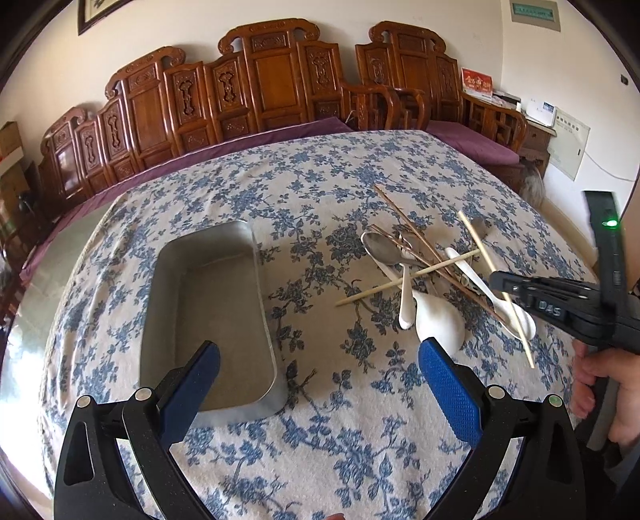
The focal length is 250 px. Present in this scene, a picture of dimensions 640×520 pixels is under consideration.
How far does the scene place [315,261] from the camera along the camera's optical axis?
11.64 inches

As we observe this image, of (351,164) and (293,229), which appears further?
(351,164)

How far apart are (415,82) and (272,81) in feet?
2.685

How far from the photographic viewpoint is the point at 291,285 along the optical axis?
0.275 meters

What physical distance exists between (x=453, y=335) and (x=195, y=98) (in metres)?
1.401

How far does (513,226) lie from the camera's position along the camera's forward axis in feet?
1.064

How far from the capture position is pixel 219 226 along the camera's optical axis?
0.898 feet

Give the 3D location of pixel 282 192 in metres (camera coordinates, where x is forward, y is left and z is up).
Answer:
(0.413, 0.065, 0.140)

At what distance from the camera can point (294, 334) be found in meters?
0.234

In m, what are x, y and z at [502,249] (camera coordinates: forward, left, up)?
(0.289, -0.270, 0.033)

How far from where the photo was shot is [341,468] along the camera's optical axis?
0.147 m

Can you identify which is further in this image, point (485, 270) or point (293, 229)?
point (293, 229)

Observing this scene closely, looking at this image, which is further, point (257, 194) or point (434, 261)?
point (257, 194)

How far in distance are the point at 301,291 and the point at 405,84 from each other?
1435 millimetres

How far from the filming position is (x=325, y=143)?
0.574 m

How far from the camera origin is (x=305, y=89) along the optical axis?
39.44 inches

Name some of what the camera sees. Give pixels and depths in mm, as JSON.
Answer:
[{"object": "carved wooden bench", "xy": [260, 80], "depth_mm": 934}, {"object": "metal tray", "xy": [208, 320], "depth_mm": 247}, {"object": "floral tablecloth", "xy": [340, 420], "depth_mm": 176}]

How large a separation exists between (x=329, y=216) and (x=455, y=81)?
1579 millimetres
